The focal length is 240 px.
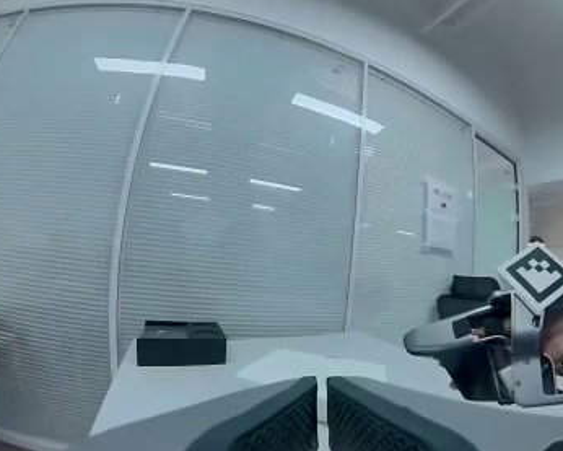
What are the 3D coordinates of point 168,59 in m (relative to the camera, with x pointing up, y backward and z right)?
(0.789, -1.048, -0.543)

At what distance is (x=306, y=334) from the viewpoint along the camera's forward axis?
105.3 cm

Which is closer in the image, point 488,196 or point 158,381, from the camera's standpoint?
point 158,381

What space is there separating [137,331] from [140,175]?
628mm

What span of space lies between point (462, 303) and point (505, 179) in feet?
4.60

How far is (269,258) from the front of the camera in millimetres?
1057

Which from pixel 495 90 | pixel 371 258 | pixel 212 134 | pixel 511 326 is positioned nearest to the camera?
pixel 511 326

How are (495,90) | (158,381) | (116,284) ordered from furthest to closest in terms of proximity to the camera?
(495,90) → (116,284) → (158,381)

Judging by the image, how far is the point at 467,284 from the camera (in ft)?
4.08

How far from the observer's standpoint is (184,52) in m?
1.07

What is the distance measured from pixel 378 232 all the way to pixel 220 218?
0.79 metres

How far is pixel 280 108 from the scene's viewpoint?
1163 mm

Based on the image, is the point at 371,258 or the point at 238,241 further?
the point at 371,258

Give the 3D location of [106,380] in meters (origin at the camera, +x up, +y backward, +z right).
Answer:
(-0.613, -0.817, -0.764)

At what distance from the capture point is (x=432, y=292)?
1.29 meters

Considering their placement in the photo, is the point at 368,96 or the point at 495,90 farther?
the point at 495,90

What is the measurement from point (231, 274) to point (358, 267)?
0.61m

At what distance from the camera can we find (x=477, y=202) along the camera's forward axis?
153.1 cm

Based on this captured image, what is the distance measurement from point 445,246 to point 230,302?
52.56 inches

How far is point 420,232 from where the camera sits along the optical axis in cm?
131.5

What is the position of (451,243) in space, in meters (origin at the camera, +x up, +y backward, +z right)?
(-0.091, -1.391, 1.117)

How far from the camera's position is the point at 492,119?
67.60 inches

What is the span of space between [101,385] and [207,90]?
4.466ft
